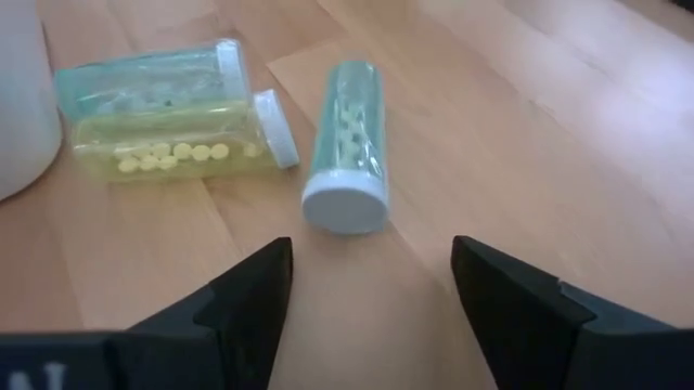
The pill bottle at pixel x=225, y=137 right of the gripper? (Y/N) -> N.
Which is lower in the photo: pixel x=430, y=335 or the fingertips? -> Pixel x=430, y=335.
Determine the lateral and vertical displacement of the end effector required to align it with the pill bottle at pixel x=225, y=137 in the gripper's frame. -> 2.0 inches left, 1.3 inches up.
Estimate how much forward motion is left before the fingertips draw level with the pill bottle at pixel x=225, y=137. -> 0.7 inches.
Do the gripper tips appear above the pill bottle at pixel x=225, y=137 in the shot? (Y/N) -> N.
